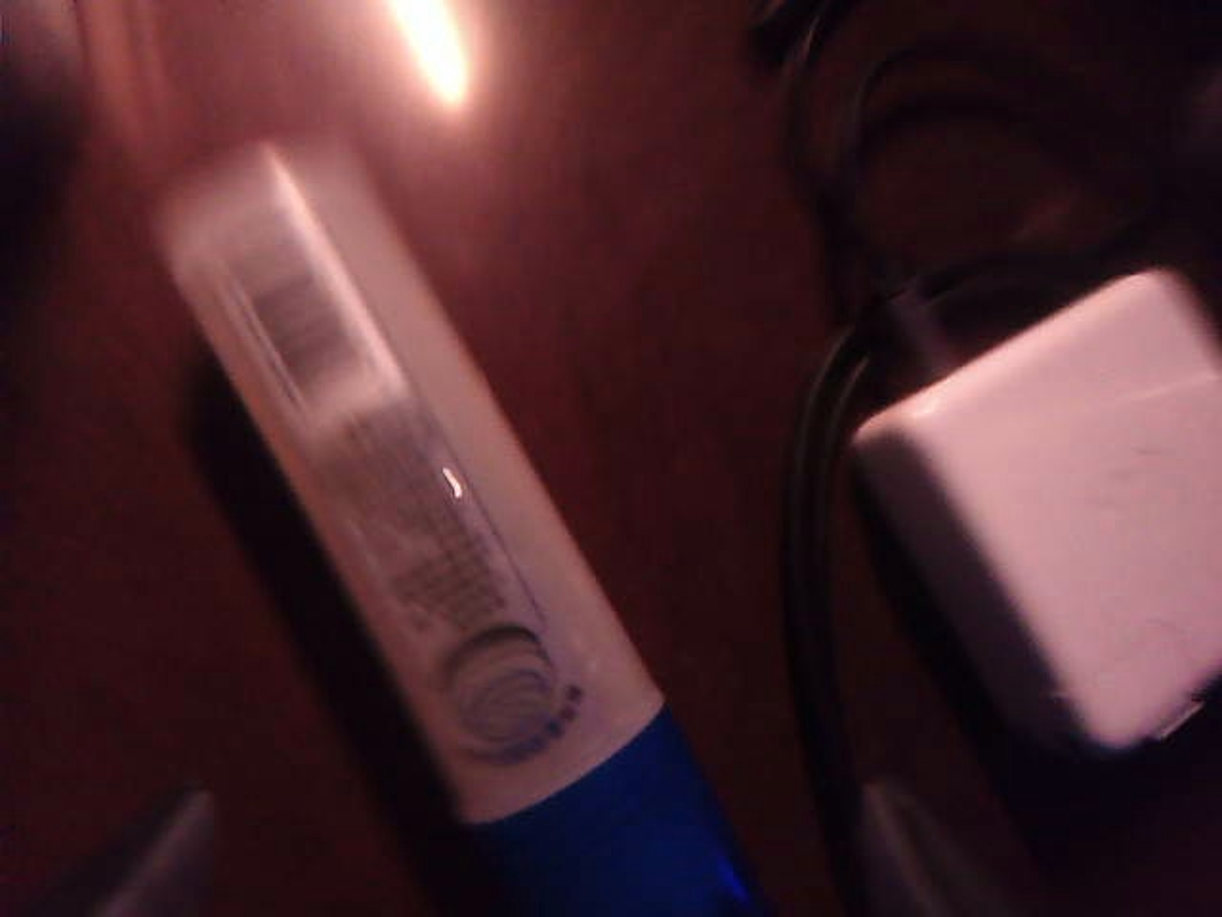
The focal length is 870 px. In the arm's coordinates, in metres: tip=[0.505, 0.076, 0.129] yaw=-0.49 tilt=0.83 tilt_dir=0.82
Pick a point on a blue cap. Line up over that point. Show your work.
Blue cap: pixel (611, 824)
Going straight down, the gripper lands at: (496, 759)
Error right in the image ≈ 0.017 m
Error up in the image ≈ -0.009 m
Image right, in the arm's axes = (cos(yaw), sin(yaw)) = (cos(-0.49), sin(-0.49)) = (0.882, -0.471)
Image up, in the arm's axes = (-sin(yaw), cos(yaw)) = (0.471, 0.882)
Move = error right × image right + error up × image up = 0.017 × (0.882, -0.471) + (-0.009) × (0.471, 0.882) = (0.011, -0.016) m
Target = tip + move = (0.505, 0.076) + (0.011, -0.016) = (0.516, 0.060) m
Distance to move = √(0.011² + (-0.016)²) = 0.019 m
Already lined up (within 0.02 m)? 0.019 < 0.02, so yes
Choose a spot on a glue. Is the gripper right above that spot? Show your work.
Glue: pixel (403, 518)
Going straight down, the gripper lands at: (496, 759)
Error right in the image ≈ -0.017 m
Error up in the image ≈ 0.036 m
Image right, in the arm's axes = (cos(yaw), sin(yaw)) = (cos(-0.49), sin(-0.49)) = (0.882, -0.471)
Image up, in the arm's axes = (-sin(yaw), cos(yaw)) = (0.471, 0.882)
Move = error right × image right + error up × image up = -0.017 × (0.882, -0.471) + 0.036 × (0.471, 0.882) = (0.002, 0.040) m
Target = tip + move = (0.505, 0.076) + (0.002, 0.040) = (0.507, 0.116) m
Distance to move = √(0.002² + 0.040²) = 0.040 m
Lined up (within 0.02 m)? 0.040 ≥ 0.02, so no
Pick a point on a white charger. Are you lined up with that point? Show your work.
White charger: pixel (1051, 497)
Going straight down, the gripper lands at: (496, 759)
Error right in the image ≈ 0.107 m
Error up in the image ≈ 0.049 m
Image right, in the arm's axes = (cos(yaw), sin(yaw)) = (cos(-0.49), sin(-0.49)) = (0.882, -0.471)
Image up, in the arm's axes = (-sin(yaw), cos(yaw)) = (0.471, 0.882)
Move = error right × image right + error up × image up = 0.107 × (0.882, -0.471) + 0.049 × (0.471, 0.882) = (0.117, -0.007) m
Target = tip + move = (0.505, 0.076) + (0.117, -0.007) = (0.622, 0.069) m
Distance to move = √(0.117² + (-0.007)²) = 0.117 m
Lined up (within 0.02 m)? 0.117 ≥ 0.02, so no
